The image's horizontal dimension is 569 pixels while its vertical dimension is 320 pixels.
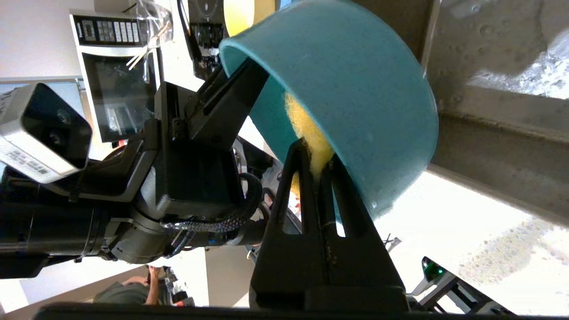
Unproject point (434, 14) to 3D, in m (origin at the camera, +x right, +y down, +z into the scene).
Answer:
(0.255, -0.251, 0.481)

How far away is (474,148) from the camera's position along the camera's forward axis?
1.407 feet

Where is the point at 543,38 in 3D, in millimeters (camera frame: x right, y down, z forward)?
(343, -164, 374)

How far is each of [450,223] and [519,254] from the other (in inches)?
2.32

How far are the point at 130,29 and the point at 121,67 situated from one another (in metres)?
0.146

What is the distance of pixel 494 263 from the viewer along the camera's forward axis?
0.257 meters

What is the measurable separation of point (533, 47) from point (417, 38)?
0.165 m

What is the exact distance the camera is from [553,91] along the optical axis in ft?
1.216

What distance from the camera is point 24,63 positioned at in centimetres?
130.3

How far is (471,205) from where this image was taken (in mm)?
265

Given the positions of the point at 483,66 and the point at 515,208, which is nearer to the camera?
the point at 515,208

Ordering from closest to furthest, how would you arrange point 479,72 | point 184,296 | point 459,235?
point 459,235 → point 479,72 → point 184,296

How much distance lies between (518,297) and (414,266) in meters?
0.937

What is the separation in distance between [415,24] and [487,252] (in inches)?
15.33

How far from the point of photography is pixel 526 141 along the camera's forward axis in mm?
388

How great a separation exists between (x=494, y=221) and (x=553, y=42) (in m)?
0.288

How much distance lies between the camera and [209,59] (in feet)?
2.484

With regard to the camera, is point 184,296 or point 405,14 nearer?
point 405,14

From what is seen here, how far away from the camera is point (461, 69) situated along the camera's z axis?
0.461m

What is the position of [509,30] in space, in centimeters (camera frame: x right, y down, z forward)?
(32.1, -18.8, 40.3)

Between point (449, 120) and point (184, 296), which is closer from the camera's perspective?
point (449, 120)

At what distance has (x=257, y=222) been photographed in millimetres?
593

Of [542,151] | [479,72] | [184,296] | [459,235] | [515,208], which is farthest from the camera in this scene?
[184,296]
